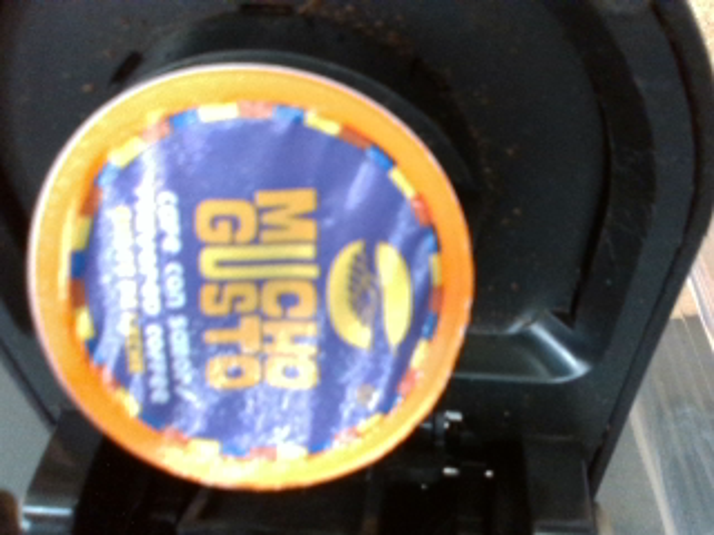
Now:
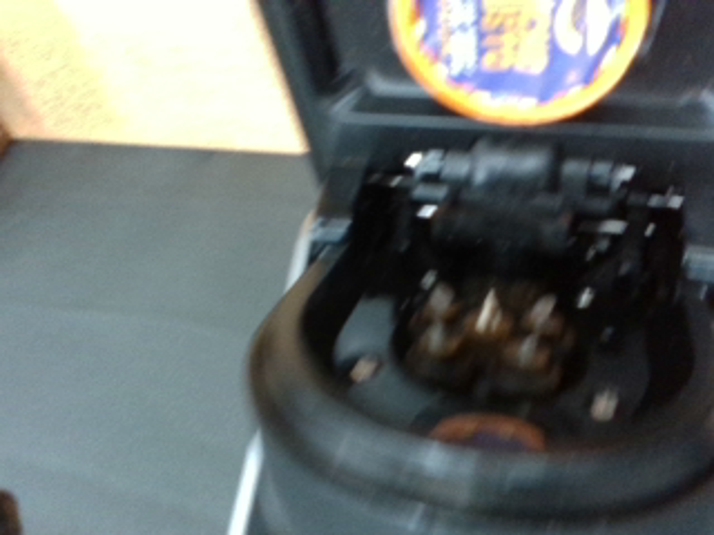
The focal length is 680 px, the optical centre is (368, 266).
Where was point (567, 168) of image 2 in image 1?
hidden
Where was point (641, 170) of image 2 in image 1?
[471, 415]
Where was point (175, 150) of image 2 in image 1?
out of view
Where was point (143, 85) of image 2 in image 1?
out of view
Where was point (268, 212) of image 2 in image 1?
hidden
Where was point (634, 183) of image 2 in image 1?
[465, 427]
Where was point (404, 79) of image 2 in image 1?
hidden
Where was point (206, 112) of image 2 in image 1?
hidden
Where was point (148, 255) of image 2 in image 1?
out of view
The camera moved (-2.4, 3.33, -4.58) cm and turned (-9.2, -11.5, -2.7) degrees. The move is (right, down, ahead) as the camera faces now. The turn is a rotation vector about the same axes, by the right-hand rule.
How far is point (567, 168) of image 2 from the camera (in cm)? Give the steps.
In image 1: hidden, so can't triangulate
Depth ≈ 17.6 cm
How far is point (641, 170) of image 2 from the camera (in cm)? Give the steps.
In image 1: (471, 415)
Lens distortion: small
With the camera's turn undone = (471, 415) rotated by (9.2, 11.5, 2.7) degrees = (608, 316)
Parallax in y = 316 - 170 = 146 px
Pixels from centre = 316 - 266 = 50 px
Depth = (focal length * move down - pixels from centre * move ahead) / parallax = (680 * 3.33 - 50 * (-4.58)) / 146 = (2264.4 - (-229)) / 146 = 2493.4 / 146 = 17.1 cm
